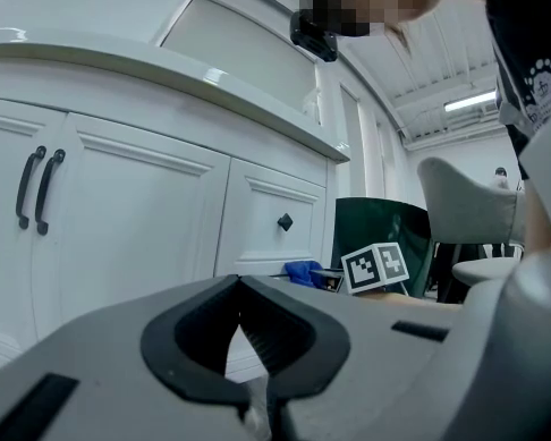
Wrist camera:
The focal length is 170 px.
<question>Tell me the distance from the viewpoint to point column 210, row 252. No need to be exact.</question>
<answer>Roughly 28 cm.</answer>
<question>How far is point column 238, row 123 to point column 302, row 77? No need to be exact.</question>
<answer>Roughly 175 cm.</answer>
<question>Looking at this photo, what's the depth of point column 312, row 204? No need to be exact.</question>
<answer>Roughly 44 cm.</answer>
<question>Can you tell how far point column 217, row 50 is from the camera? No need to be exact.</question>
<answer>Roughly 84 cm.</answer>
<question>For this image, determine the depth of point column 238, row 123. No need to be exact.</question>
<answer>Roughly 30 cm.</answer>
